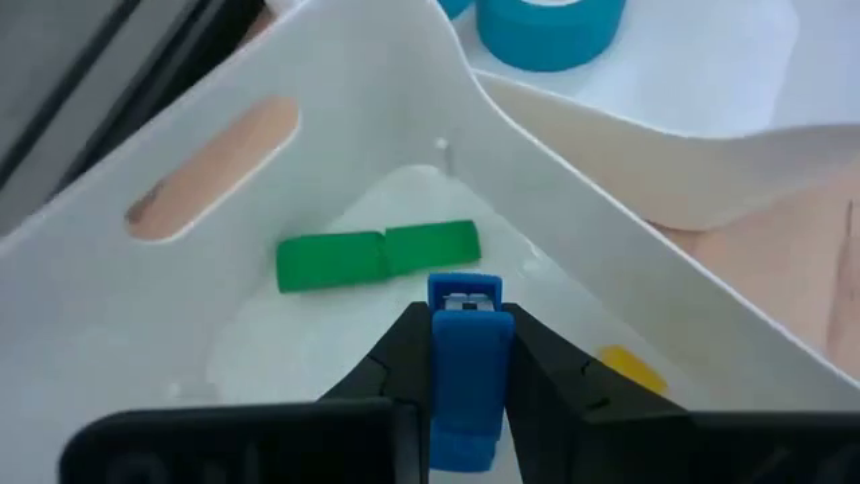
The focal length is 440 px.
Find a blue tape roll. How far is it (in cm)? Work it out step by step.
Position in the image: (542, 38)
Opposite edges: (480, 35), (613, 35)
Span in the image = 613 - 480 = 133 px
Physical span: about 5.4 cm
Depth = focal length * physical span / span in the image = 440 * 5.4 / 133 = 17.9 cm
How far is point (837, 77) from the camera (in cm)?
16.8
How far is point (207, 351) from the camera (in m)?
0.153
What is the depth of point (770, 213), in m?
0.157
